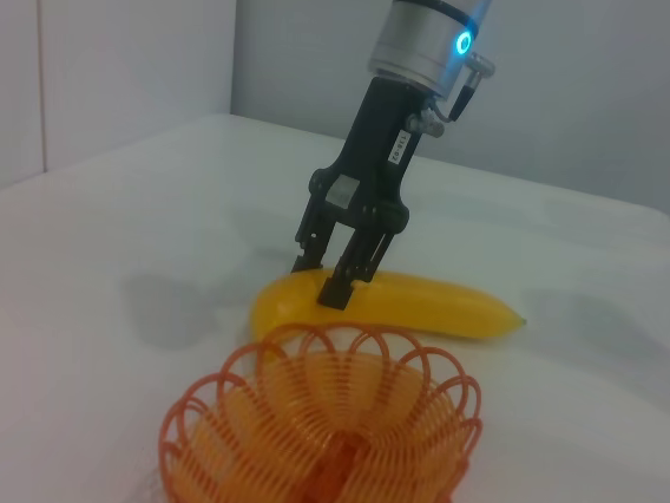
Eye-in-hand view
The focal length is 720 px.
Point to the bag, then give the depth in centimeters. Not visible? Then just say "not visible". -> not visible
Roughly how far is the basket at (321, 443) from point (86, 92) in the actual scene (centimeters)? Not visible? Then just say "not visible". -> 53.4 centimetres
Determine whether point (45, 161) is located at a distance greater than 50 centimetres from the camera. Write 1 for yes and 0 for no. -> 1
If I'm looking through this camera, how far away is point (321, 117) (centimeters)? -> 105.6 centimetres
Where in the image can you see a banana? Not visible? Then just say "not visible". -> (427, 302)
